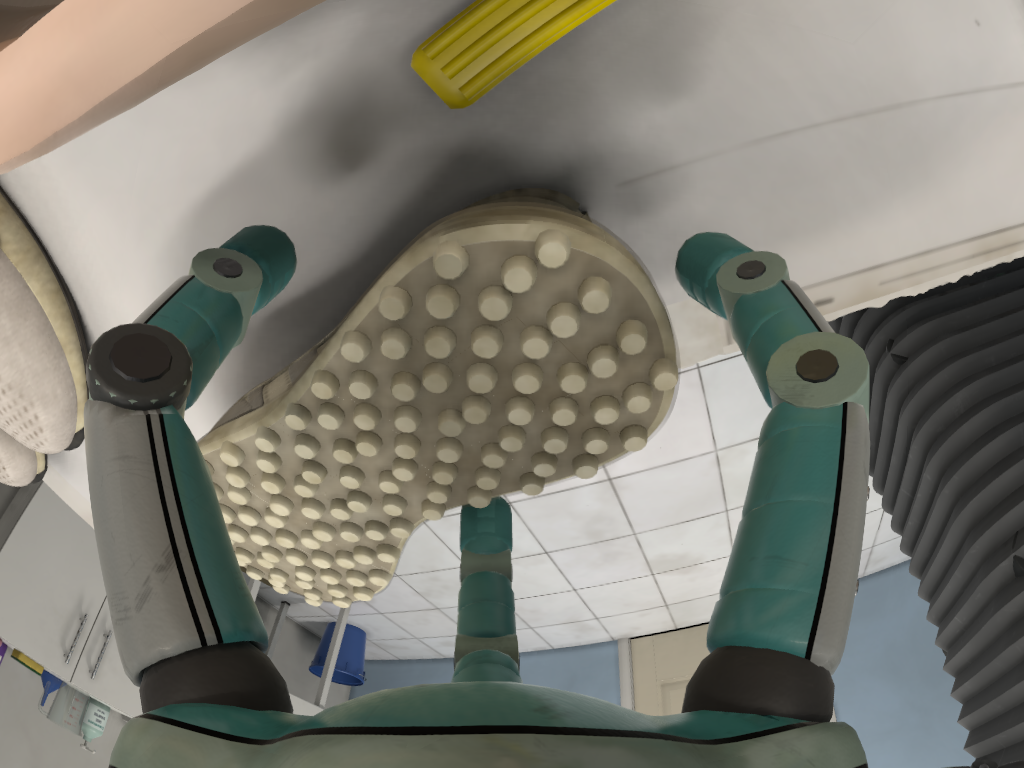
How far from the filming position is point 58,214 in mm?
161

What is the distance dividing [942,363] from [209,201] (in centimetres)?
66.5

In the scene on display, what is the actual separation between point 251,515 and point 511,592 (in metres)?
0.096

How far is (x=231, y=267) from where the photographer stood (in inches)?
3.57

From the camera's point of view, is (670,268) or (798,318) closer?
(798,318)

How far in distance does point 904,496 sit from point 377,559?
2.079 feet

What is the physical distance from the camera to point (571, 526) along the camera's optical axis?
4.956 feet

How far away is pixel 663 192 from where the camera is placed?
0.156 metres

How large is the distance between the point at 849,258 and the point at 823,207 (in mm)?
27

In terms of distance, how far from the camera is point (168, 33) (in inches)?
1.25

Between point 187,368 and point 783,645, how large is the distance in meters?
0.089

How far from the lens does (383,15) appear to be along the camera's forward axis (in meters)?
0.122

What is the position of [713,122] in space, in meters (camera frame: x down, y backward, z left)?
(-0.084, -0.138, -0.065)

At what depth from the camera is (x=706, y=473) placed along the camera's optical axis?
52.23 inches

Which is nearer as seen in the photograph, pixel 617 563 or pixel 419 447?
pixel 419 447

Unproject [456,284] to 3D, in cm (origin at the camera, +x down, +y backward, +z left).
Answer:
(-2.0, -10.0, 1.1)

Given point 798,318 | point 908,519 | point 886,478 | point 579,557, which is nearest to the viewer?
point 798,318

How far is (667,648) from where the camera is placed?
1.994 meters

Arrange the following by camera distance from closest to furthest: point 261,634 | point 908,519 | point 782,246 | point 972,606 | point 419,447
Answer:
point 261,634
point 419,447
point 782,246
point 972,606
point 908,519

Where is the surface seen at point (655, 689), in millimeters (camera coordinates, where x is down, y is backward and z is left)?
(1338, -1869, -628)

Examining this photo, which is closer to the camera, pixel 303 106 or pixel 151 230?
pixel 303 106

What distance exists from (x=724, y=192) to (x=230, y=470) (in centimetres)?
18.9

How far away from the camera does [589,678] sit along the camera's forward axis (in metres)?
2.031
